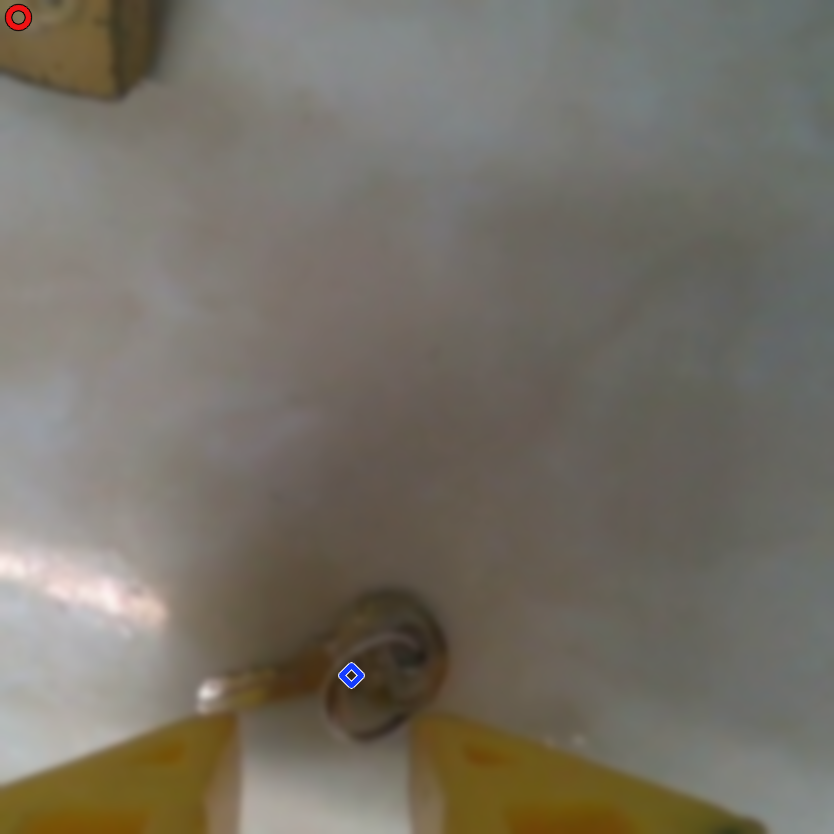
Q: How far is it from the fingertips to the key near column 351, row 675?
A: about 0.012 metres
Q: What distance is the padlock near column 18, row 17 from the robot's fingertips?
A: about 0.085 metres
